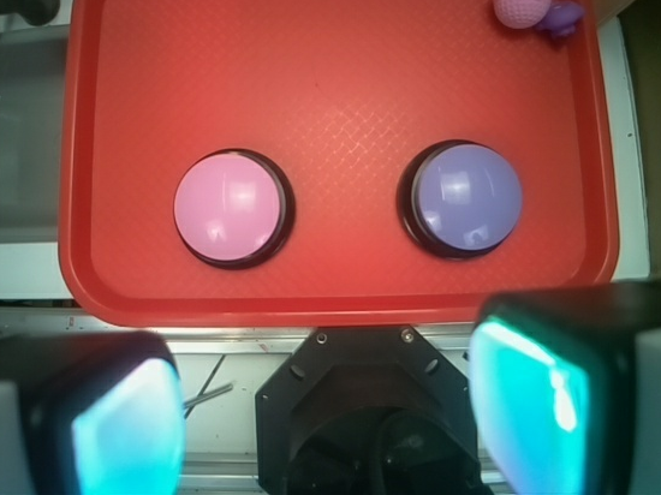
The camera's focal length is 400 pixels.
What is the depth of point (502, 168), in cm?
27.2
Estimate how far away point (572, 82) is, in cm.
31.6
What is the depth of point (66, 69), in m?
0.299
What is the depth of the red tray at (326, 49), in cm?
31.0
